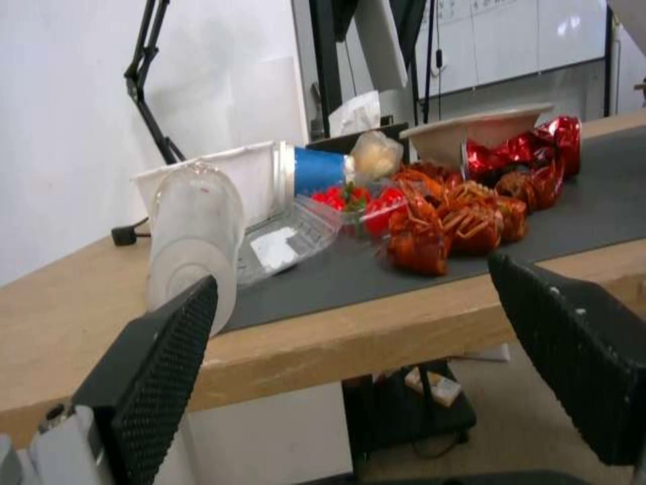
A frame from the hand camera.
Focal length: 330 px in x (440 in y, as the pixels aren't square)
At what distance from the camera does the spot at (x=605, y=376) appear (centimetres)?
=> about 7.4 cm
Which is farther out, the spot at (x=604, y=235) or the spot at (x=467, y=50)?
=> the spot at (x=467, y=50)
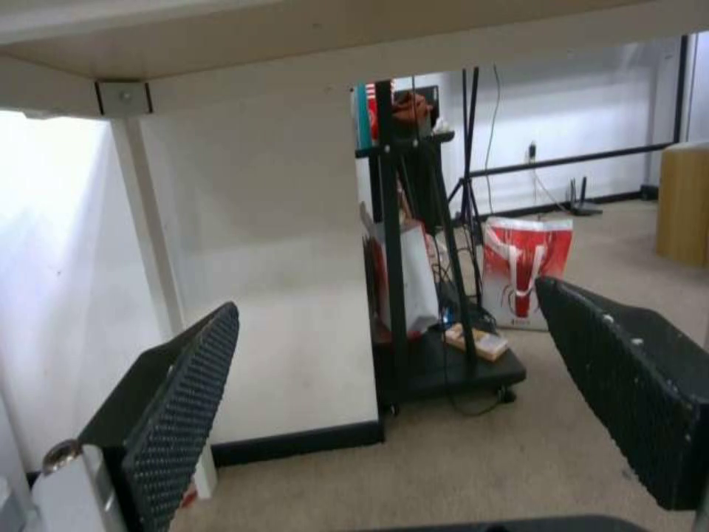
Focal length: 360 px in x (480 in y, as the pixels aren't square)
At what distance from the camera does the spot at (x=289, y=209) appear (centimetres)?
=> about 83.7 cm
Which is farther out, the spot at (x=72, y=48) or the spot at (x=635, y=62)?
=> the spot at (x=635, y=62)
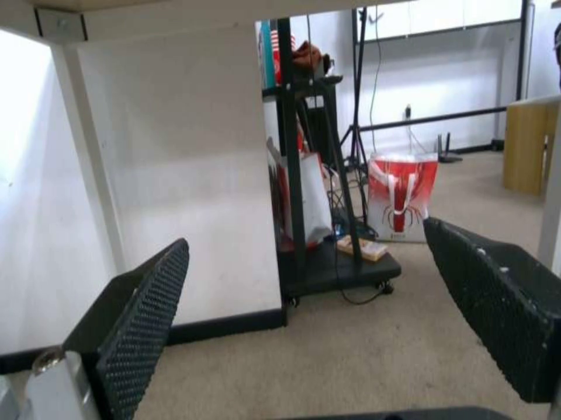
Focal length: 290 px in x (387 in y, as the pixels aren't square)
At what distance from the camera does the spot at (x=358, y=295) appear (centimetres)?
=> about 104.2 cm
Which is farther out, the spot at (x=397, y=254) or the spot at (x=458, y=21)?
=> the spot at (x=458, y=21)
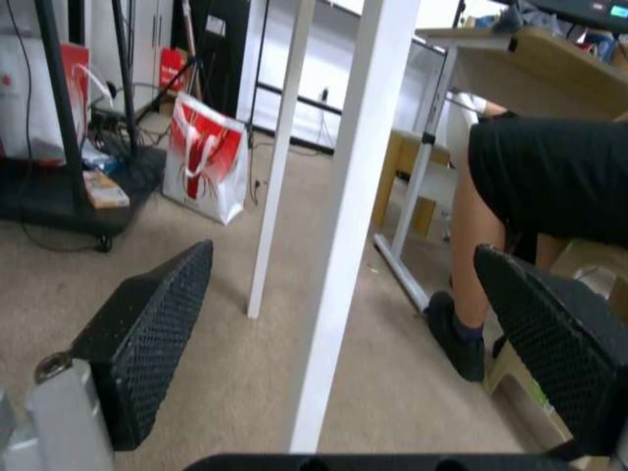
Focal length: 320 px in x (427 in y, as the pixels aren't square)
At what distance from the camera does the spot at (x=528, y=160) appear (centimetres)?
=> about 71.9 cm
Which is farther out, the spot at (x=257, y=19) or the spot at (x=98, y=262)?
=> the spot at (x=257, y=19)
